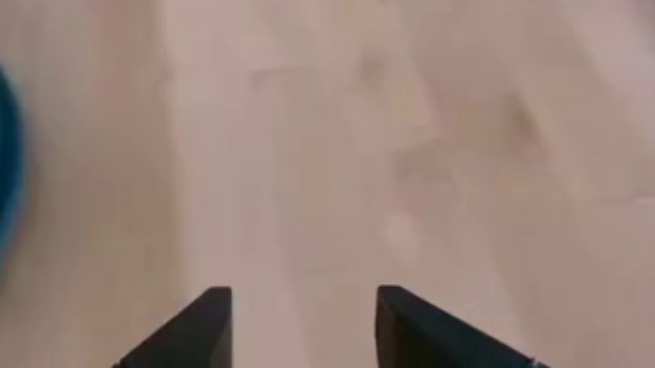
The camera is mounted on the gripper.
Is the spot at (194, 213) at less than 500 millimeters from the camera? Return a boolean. true
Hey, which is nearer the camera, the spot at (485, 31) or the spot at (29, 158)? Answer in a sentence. That would be the spot at (29, 158).
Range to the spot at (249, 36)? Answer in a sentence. That's 362 millimeters.
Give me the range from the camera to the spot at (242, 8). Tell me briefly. 376 millimeters.
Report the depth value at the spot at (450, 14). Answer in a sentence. It's 380 millimeters away.
